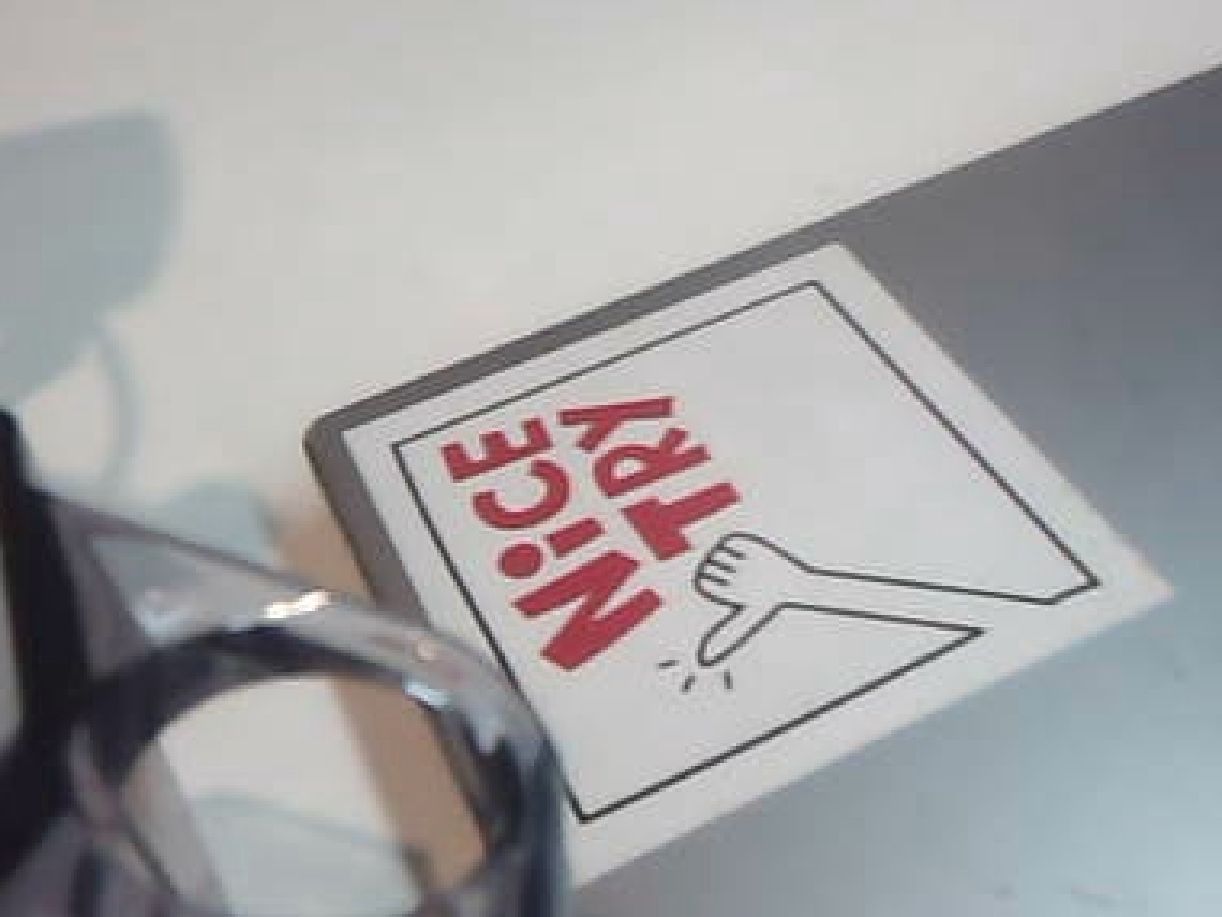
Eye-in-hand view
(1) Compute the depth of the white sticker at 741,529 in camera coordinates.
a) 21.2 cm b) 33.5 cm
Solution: a
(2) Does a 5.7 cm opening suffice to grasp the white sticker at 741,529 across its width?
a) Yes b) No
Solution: b
